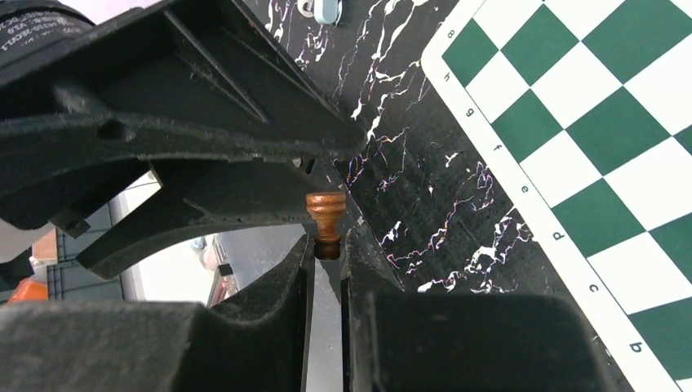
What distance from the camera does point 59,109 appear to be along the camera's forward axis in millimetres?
104

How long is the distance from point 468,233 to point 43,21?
0.932ft

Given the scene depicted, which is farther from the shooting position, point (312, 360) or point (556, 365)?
point (312, 360)

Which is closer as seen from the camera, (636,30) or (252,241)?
(636,30)

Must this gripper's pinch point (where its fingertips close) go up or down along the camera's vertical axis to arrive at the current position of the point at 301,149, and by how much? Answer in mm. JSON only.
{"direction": "up", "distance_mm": 34}

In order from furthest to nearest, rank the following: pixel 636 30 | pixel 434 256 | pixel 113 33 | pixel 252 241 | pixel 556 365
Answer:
pixel 252 241, pixel 434 256, pixel 636 30, pixel 113 33, pixel 556 365

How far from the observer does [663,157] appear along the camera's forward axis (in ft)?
0.61

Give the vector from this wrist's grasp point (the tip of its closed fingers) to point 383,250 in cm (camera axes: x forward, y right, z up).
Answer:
(23.2, 4.8, -3.7)

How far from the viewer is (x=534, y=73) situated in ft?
0.77

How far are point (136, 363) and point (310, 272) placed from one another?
0.09 m

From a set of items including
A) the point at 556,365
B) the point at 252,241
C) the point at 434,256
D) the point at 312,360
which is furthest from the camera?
the point at 252,241

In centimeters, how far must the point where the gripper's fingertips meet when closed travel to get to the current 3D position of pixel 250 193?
5.4

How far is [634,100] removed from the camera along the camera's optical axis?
192 mm

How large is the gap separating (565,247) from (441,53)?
0.578 feet

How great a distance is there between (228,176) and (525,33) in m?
0.21

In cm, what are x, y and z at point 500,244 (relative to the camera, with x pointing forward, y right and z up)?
(26.9, 11.7, -3.4)

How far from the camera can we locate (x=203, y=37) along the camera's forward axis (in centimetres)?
13.0

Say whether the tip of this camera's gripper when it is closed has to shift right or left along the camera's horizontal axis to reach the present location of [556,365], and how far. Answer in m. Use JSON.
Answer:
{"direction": "right", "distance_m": 0.026}

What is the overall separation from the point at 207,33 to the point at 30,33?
6.4cm

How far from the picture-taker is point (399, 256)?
36.2 centimetres

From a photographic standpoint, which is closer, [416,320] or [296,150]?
[416,320]

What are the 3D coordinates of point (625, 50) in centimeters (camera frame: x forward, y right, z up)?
(19.3, 15.4, 8.3)

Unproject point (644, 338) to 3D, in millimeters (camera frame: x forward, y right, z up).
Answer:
(201, 171, -80)

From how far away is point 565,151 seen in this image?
0.734 feet

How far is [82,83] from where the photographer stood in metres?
0.10

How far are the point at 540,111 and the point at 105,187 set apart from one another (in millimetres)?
255

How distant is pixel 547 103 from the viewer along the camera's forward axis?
9.01 inches
